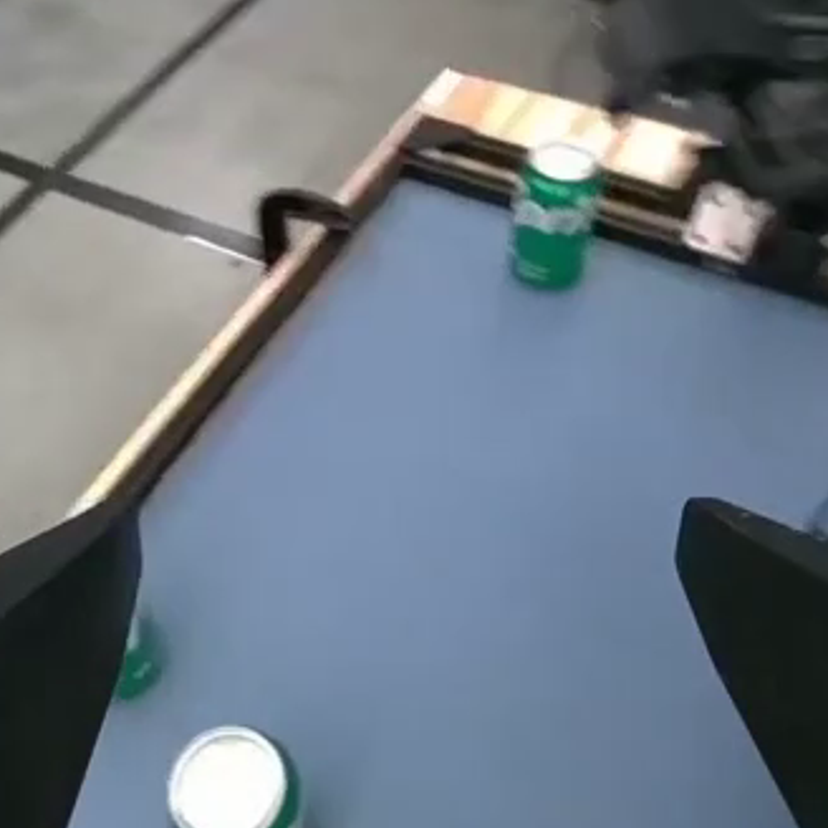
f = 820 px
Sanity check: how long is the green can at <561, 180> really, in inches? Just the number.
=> 4.9
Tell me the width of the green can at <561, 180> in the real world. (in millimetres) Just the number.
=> 64
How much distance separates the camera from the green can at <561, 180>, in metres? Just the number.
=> 0.622
